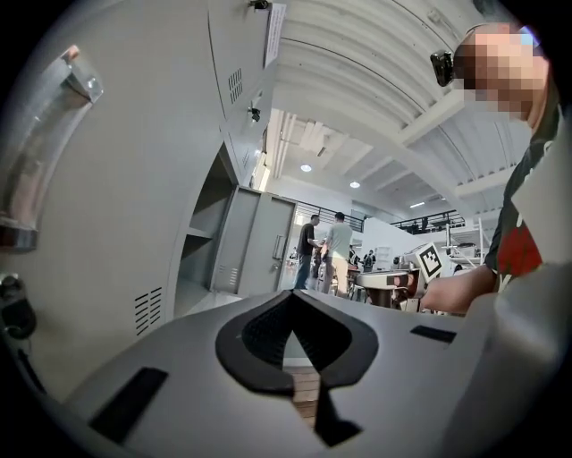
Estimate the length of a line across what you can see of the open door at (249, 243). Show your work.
Real span ≈ 24.9 cm
Endpoints: (222, 237), (284, 252)
Span in the image = √((284 − 222)² + (252 − 237)²) = 64 px
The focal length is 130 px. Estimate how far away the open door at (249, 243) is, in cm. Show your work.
Distance = focal length × real span ÷ span in the image = 130 × 24.9 ÷ 64 = 50.6 cm
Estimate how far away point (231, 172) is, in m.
0.416
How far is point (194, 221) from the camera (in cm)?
50.0
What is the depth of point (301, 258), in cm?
270.7
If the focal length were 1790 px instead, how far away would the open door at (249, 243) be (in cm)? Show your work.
Distance = focal length × real span ÷ span in the image = 1790 × 24.9 ÷ 64 = 696.4 cm
